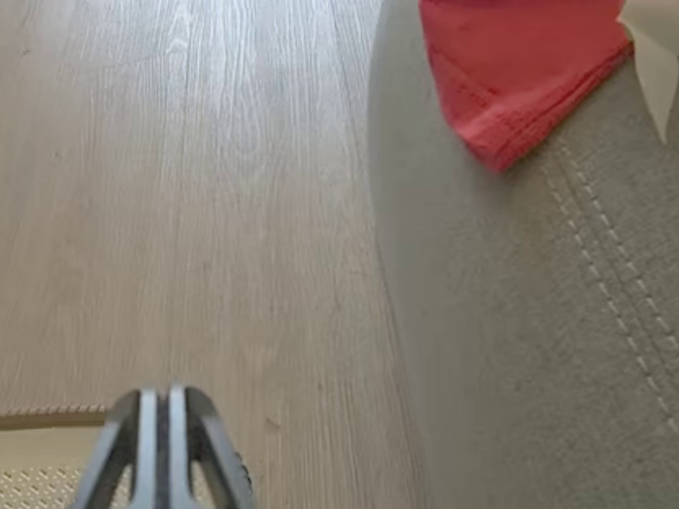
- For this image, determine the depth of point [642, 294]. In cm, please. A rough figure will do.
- About 25 centimeters
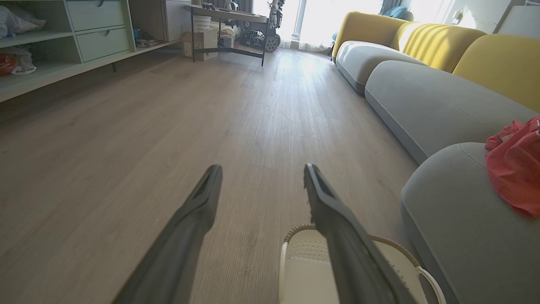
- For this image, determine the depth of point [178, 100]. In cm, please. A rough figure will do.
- About 132 centimeters
